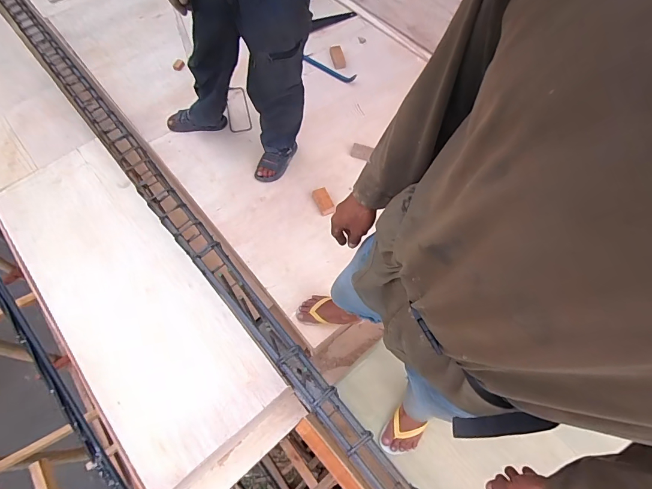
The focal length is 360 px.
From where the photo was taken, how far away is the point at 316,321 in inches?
51.89

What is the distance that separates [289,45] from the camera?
108.3 centimetres

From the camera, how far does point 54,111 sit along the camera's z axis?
1717 millimetres

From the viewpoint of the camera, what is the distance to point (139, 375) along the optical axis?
4.182ft

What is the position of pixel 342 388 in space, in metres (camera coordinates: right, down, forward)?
(0.057, 0.493, 1.219)

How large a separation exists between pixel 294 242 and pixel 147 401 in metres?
0.784

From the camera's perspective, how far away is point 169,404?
1255 millimetres

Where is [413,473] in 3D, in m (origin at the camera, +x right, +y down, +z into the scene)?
(0.277, 0.728, 1.128)

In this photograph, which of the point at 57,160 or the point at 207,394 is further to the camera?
the point at 57,160

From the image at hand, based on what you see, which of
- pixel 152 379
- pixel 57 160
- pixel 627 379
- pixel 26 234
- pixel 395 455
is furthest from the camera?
pixel 57 160

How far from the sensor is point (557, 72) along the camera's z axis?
0.529 feet

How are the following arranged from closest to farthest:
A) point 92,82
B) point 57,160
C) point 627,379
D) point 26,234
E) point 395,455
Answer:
point 627,379 < point 395,455 < point 26,234 < point 57,160 < point 92,82

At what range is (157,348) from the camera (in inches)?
52.42

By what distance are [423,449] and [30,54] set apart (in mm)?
2772

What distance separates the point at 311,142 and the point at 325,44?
87.8 cm

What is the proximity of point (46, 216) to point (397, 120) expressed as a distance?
1.721 m

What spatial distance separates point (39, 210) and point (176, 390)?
1.038 meters

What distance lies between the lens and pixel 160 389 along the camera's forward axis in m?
1.275

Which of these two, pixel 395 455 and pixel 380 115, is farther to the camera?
pixel 380 115

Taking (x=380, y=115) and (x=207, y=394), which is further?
(x=380, y=115)

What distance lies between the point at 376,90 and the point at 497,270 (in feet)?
6.360

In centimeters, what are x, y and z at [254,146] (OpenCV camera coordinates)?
(-34.3, -47.4, 171.8)

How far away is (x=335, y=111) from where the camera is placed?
5.989ft
